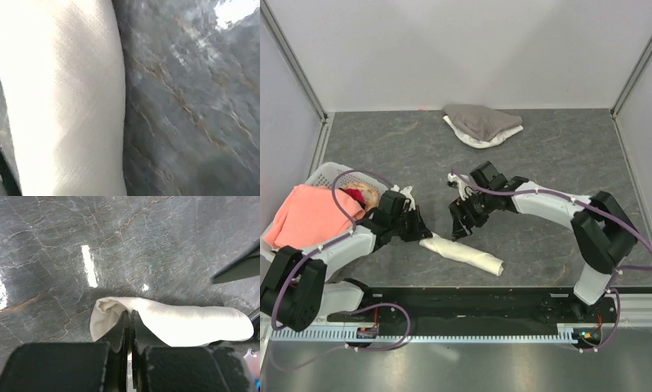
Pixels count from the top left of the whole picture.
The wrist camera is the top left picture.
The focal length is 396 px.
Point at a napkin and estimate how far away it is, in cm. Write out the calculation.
Pixel: (77, 141)
Edges: (17, 169), (122, 145)
Span in the image = √((122 − 17)² + (169 − 145)²) = 108 px
True span ≈ 4.7 cm
Distance from the camera = focal length × true span ÷ span in the image = 396 × 4.7 ÷ 108 = 17.2 cm
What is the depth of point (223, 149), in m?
0.142
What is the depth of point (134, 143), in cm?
17.6
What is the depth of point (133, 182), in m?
0.184
